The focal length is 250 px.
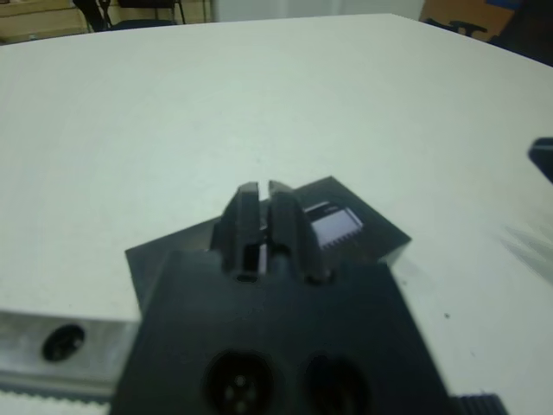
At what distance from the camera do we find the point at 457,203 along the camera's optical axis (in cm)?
17.5

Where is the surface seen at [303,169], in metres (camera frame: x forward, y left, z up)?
(0.194, -0.032, 0.029)

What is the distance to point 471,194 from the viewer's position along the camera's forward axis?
182 millimetres

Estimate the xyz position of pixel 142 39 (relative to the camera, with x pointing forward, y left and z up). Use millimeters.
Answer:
(427, 201, 285)

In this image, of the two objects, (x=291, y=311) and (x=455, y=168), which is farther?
(x=455, y=168)

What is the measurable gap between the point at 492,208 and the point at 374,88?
21.3cm

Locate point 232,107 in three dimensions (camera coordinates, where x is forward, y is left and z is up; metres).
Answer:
(0.264, 0.029, 0.104)

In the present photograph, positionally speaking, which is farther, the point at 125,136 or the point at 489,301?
the point at 125,136

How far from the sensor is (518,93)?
347 mm

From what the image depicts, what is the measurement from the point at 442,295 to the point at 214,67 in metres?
0.358

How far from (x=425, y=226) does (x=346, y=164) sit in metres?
0.072

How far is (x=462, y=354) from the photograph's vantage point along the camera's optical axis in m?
0.106

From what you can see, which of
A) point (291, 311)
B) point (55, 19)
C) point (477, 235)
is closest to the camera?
point (291, 311)

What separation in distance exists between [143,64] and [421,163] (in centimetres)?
35.5

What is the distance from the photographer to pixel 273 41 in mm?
461

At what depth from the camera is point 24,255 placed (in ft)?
0.427

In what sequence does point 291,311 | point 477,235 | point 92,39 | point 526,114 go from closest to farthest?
point 291,311, point 477,235, point 526,114, point 92,39

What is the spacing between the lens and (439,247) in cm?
14.6

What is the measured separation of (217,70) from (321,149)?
0.212 meters

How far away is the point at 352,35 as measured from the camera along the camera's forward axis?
0.531 meters

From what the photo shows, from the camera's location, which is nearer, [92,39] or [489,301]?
[489,301]

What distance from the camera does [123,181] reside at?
0.174 meters
